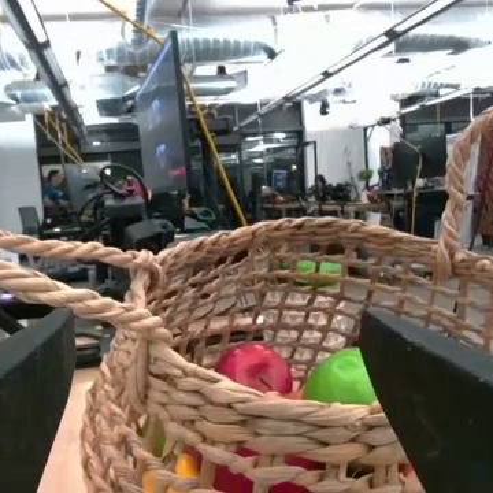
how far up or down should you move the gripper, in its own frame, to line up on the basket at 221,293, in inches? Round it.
down 5 in

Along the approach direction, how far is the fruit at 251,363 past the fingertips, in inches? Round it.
around 10 in

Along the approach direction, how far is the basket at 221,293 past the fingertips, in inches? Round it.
around 11 in

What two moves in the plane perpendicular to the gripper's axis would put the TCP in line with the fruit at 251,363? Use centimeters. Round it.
right 5 cm; down 19 cm

